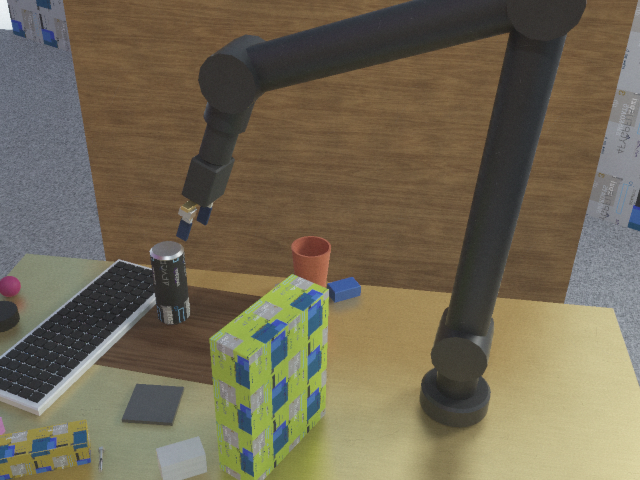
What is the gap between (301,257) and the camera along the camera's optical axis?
1.183 m

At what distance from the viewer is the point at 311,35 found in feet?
2.732

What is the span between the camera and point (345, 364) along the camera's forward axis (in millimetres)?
1123

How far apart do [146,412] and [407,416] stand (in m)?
0.367

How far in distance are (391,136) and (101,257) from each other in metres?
1.898

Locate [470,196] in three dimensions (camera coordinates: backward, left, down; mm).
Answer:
(-1555, -320, -93)

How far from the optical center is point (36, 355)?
3.619ft

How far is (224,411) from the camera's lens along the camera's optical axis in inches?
34.72

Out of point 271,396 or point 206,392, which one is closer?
point 271,396

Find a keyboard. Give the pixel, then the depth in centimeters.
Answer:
[75, 337], 114.0 centimeters

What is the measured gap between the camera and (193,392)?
1.066 metres

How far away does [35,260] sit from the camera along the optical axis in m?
1.349

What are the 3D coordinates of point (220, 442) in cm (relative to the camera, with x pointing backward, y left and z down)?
(-91.9, 12.5, 25.5)

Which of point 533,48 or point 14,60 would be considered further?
point 14,60

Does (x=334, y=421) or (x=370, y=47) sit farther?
(x=334, y=421)

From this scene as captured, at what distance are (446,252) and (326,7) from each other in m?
0.597

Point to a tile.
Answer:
(153,404)

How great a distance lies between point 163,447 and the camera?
36.80 inches

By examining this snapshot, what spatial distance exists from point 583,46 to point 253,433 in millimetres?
956
